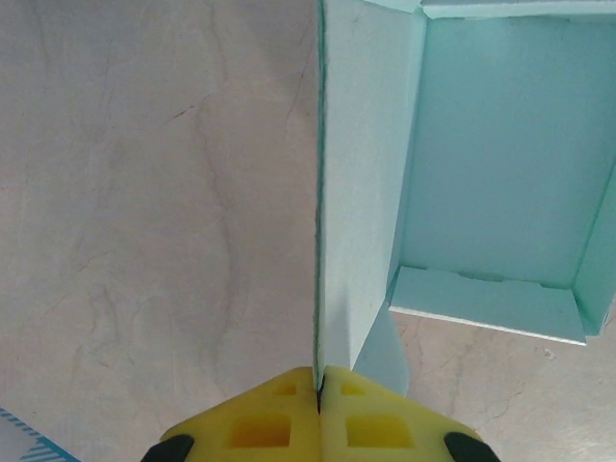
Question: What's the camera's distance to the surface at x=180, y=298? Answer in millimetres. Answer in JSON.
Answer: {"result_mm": 340}

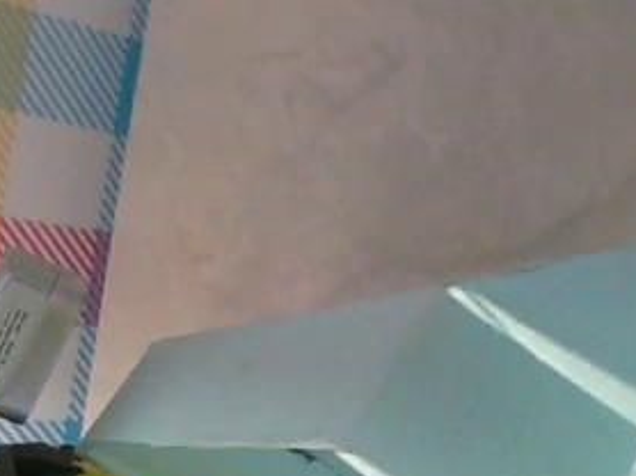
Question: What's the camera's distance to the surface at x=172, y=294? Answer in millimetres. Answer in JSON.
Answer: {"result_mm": 665}

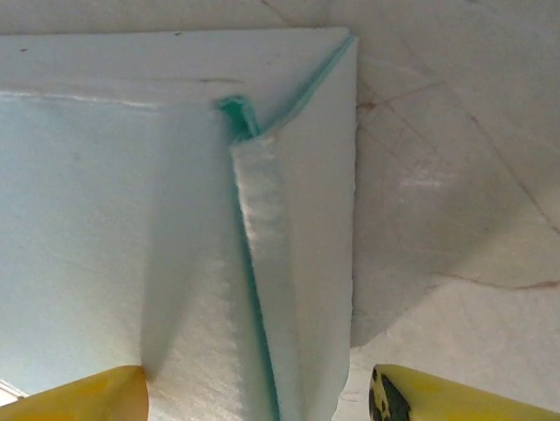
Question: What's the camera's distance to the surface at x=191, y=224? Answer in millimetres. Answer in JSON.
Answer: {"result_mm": 60}

